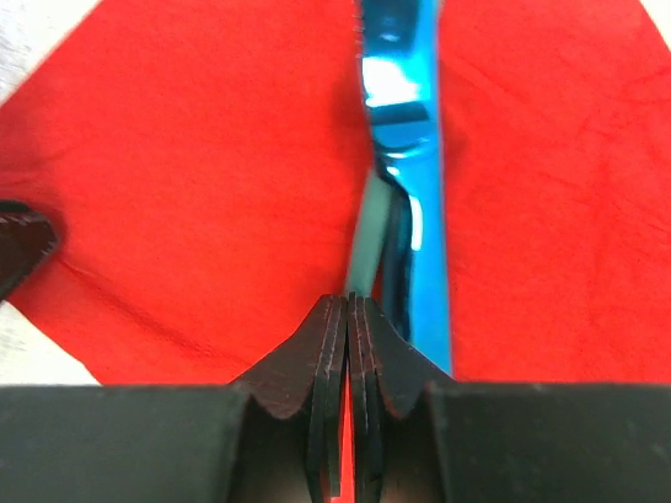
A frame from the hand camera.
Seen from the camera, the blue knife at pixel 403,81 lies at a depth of 0.120 m.
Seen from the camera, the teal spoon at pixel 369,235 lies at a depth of 0.146 m.
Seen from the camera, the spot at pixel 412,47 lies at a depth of 0.118 m.
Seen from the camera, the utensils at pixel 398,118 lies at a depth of 0.123 m.
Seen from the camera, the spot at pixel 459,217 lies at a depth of 0.149 m.
